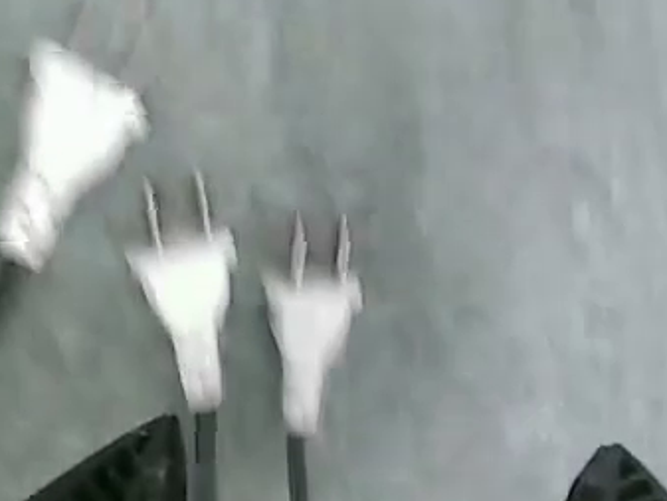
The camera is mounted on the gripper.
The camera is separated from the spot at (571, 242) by 282 mm.
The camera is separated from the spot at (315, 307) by 229 mm.
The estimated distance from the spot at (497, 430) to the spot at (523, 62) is 118 mm.
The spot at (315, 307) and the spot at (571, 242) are 95 mm apart.
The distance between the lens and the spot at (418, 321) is 261 mm.
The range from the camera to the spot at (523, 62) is 250 mm.
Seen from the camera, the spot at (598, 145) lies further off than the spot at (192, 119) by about 67 mm.
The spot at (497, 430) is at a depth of 293 mm.
